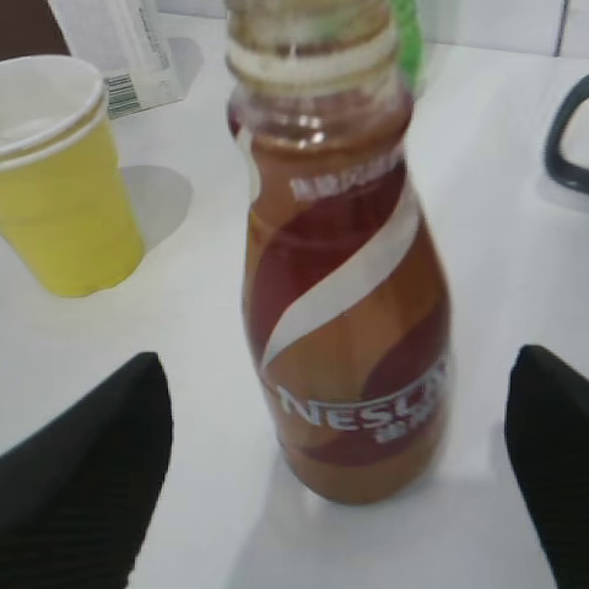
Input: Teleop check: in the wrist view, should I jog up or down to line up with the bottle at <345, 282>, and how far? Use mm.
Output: 26 up
